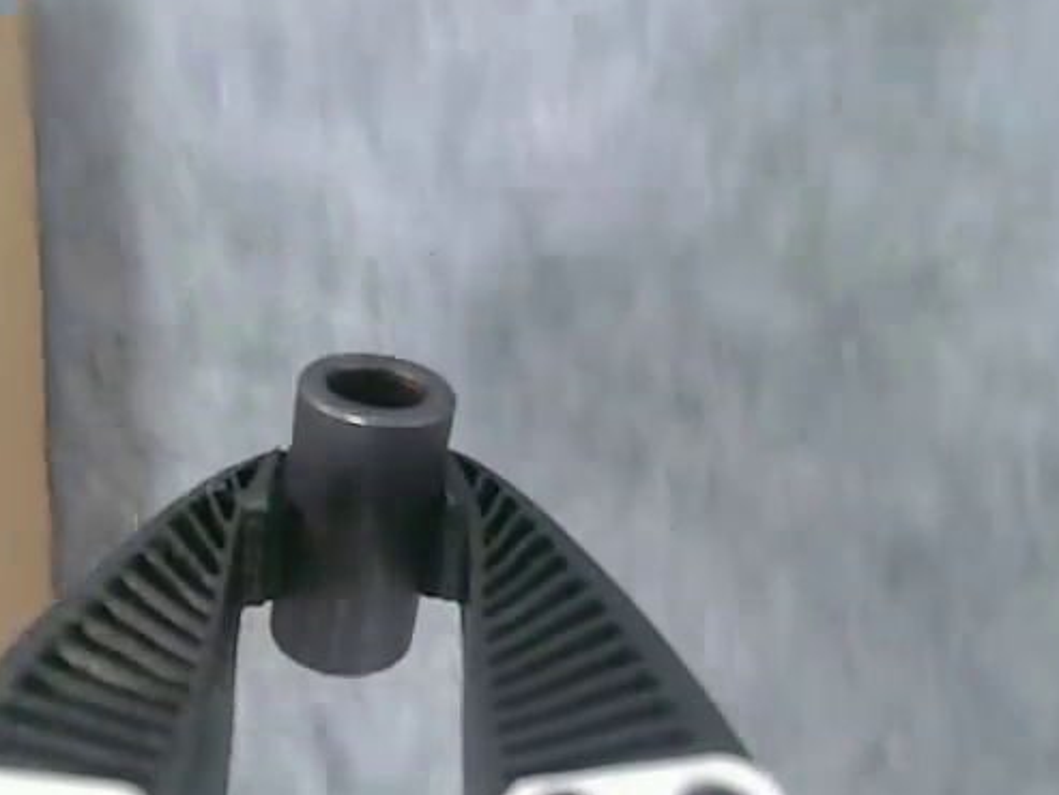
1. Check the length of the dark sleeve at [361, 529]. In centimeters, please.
It measures roughly 4.0 centimeters.
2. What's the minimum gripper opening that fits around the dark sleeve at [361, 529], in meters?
0.018 meters wide.
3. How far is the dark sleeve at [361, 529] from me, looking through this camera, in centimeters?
I'd estimate 11.4 centimeters.
